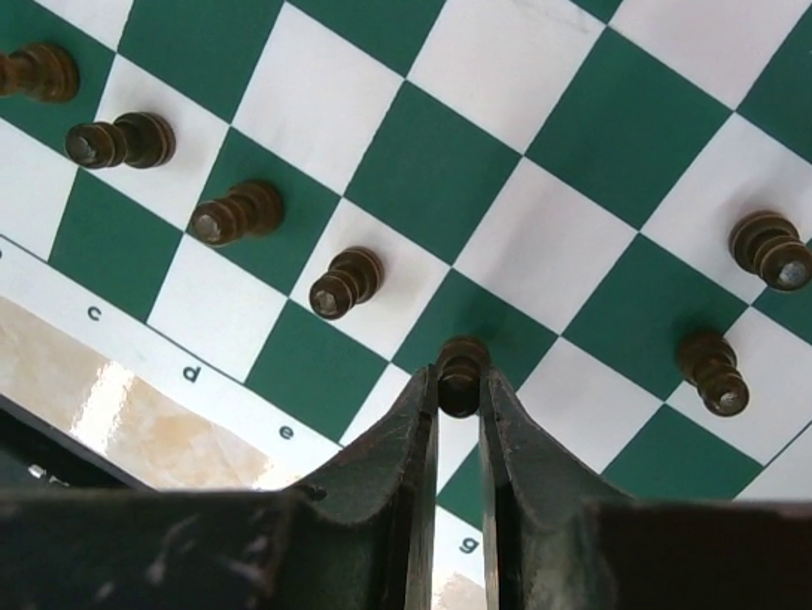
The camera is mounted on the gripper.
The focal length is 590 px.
The small dark pawn at pixel (137, 139), length end to end, in metres?
About 0.027 meters

Quick check: how far is the dark brown pawn at pixel (40, 72) from the board at pixel (544, 123), in metres?
About 0.135 meters

